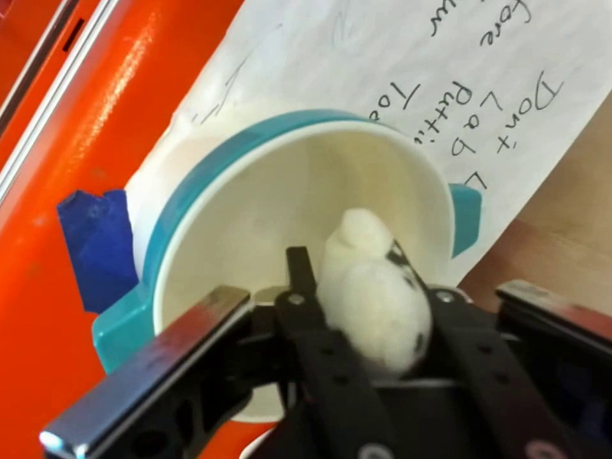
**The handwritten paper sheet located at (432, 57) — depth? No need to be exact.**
roughly 0.22 m

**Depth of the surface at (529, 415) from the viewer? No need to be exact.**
roughly 0.08 m

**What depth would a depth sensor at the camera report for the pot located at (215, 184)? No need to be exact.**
roughly 0.14 m

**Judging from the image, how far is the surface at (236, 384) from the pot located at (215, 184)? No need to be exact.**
roughly 0.06 m

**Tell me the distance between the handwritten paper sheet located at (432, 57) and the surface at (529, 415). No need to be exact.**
roughly 0.18 m

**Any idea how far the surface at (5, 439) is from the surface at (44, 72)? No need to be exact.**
roughly 0.35 m

